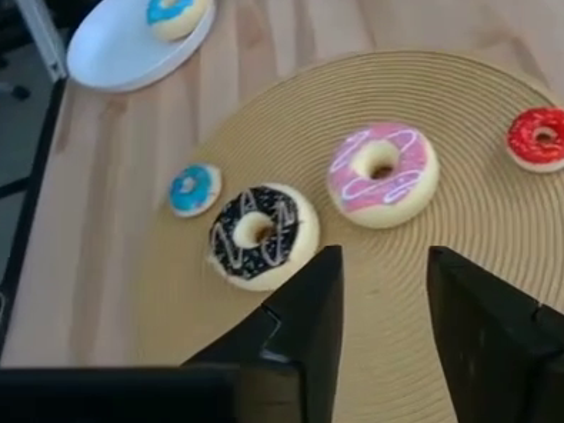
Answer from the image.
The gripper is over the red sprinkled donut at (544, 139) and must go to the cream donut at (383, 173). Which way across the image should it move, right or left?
left

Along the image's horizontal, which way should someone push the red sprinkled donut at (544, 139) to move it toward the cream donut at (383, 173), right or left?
left

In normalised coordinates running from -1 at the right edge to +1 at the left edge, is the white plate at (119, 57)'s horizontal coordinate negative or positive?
positive

